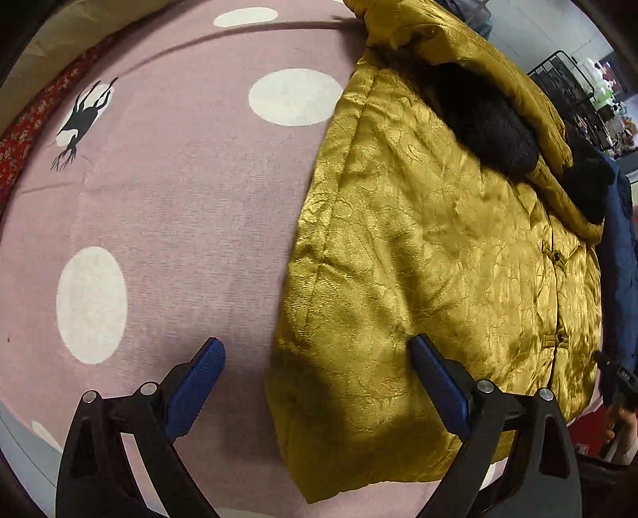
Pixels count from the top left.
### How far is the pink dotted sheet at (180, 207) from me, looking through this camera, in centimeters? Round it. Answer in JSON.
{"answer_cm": 11}

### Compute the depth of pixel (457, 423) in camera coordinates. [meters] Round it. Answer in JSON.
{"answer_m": 0.06}

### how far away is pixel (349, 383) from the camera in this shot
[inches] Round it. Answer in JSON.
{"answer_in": 4}

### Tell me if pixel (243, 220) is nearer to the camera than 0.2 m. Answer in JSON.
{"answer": true}

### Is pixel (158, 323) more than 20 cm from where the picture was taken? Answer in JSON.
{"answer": false}

